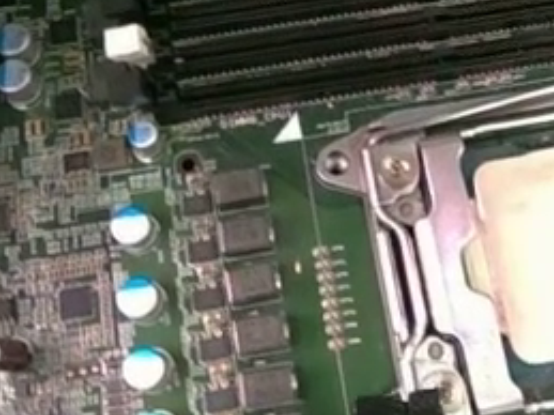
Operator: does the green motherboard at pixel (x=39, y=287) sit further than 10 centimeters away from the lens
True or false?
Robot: true
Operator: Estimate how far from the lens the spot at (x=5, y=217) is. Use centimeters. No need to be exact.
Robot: Depth: 19 centimeters.
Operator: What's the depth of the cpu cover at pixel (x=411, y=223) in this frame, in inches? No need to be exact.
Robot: Somewhere near 7 inches.
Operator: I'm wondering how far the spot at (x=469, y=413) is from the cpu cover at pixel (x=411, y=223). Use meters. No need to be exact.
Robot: They're about 0.04 meters apart.
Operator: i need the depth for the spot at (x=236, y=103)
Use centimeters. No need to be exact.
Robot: Depth: 19 centimeters.
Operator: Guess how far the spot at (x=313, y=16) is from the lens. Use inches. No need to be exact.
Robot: 8 inches.
